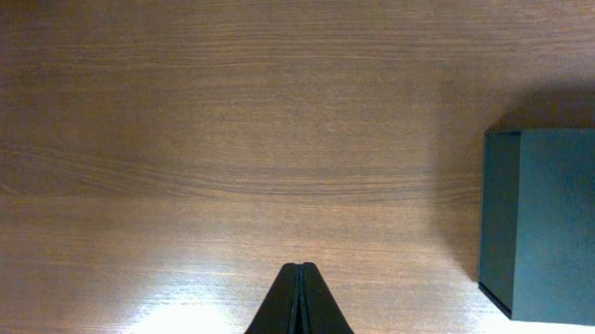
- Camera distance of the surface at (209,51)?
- It's 42.6 cm away.
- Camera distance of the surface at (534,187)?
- It's 30.3 cm away.
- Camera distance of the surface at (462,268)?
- It's 39.8 cm away.
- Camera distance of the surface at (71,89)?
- It's 45.7 cm away.
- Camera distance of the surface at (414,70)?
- It's 39.1 cm away.
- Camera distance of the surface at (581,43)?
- It's 36.3 cm away.
